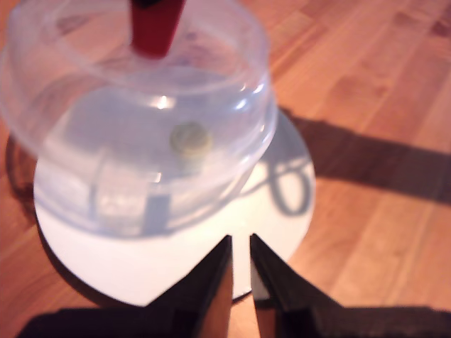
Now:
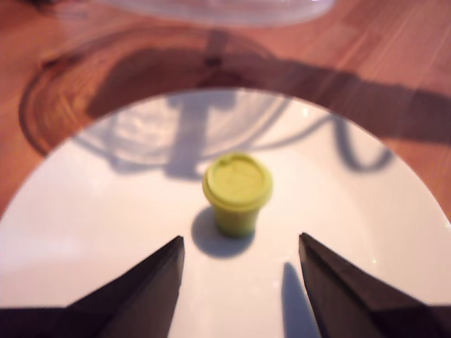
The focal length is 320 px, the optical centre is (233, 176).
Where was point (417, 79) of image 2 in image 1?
[341, 71]
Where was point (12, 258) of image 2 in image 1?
[51, 170]
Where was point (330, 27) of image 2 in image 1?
[290, 14]
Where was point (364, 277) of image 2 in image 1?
on the gripper
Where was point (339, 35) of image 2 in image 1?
[295, 23]
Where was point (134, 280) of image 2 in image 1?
on the gripper
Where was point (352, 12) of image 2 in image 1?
[312, 0]
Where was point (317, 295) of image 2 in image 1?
on the gripper
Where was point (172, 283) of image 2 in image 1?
on the gripper
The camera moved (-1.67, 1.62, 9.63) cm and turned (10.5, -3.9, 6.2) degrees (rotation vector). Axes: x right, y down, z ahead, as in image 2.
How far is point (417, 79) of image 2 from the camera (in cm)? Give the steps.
Same point in image 1: (341, 71)
Lens distortion: small
Without the rotation = (341, 71) rotated by (-10.5, 3.9, -6.2) degrees = (352, 119)
Parallax in x = 352 - 417 = -65 px
Pixels from centre = 352 - 233 = 119 px
Depth = (focal length · move right - pixels from centre · move ahead) / parallax = (320 · (-1.67) - 119 · 9.63) / (-65) = (-534.4 - 1145.97) / (-65) = -1680.37 / (-65) = 25.9 cm
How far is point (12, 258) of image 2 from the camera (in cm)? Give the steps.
Same point in image 1: (51, 170)
Lens distortion: small
Without the rotation = (51, 170) rotated by (-10.5, 3.9, -6.2) degrees = (79, 247)
Parallax in x = 79 - 12 = 67 px
Pixels from centre = 79 - 233 = -154 px
Depth = (focal length · move right - pixels from centre · move ahead) / parallax = (320 · (-1.67) - (-154) · 9.63) / 67 = (-534.4 - (-1483.02)) / 67 = 948.62 / 67 = 14.2 cm
